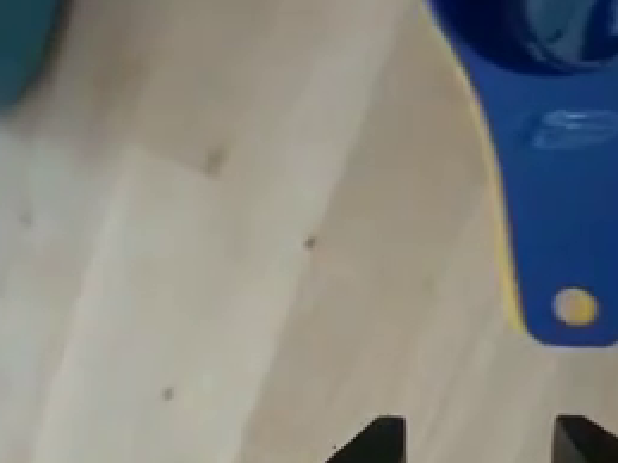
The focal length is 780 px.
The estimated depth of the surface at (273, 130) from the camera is 28.1 cm.
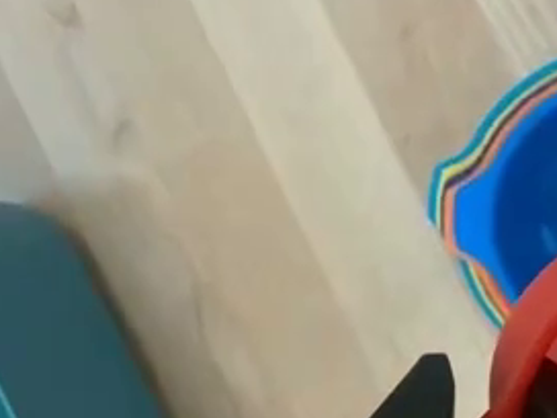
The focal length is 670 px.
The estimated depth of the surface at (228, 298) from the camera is 27.3 cm.
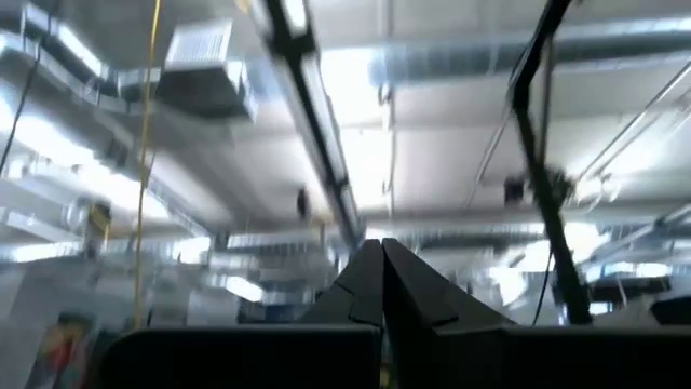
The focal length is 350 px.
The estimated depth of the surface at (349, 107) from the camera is 220.7 cm.
